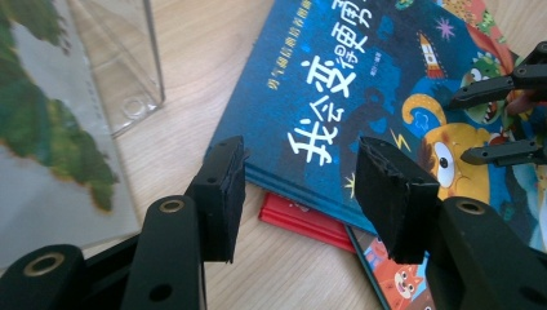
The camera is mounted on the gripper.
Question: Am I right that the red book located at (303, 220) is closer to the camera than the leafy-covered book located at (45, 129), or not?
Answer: nope

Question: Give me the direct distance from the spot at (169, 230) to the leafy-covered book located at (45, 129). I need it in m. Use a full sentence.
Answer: A straight line from the spot at (169, 230) to the leafy-covered book located at (45, 129) would be 0.085m long.

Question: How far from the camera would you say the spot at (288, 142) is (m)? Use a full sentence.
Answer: The photo places the spot at (288, 142) at a depth of 0.185m.

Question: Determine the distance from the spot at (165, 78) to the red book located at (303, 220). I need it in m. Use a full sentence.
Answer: As the crow flies, the spot at (165, 78) to the red book located at (303, 220) is 0.141m.

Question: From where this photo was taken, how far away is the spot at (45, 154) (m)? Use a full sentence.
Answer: Relative to the camera, the spot at (45, 154) sits at a depth of 0.104m.

